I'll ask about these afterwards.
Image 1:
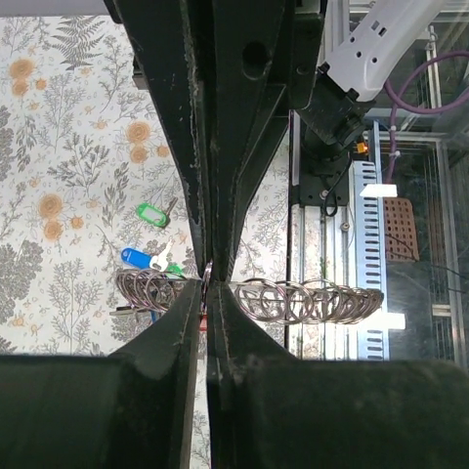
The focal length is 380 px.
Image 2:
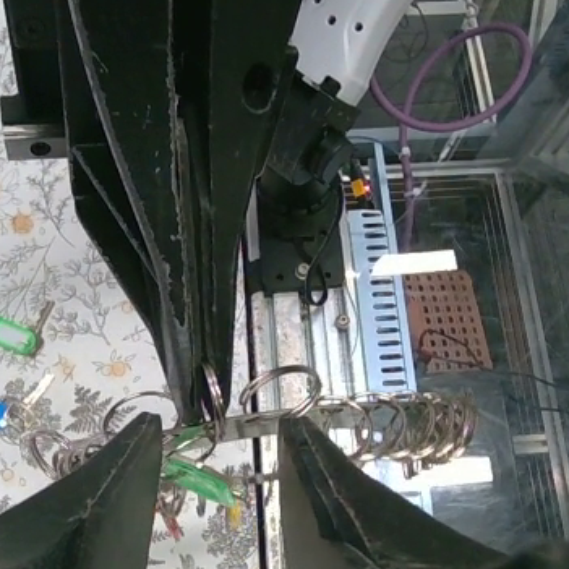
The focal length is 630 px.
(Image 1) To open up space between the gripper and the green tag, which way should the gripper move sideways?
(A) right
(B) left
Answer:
(A) right
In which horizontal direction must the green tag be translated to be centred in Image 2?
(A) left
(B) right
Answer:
(B) right
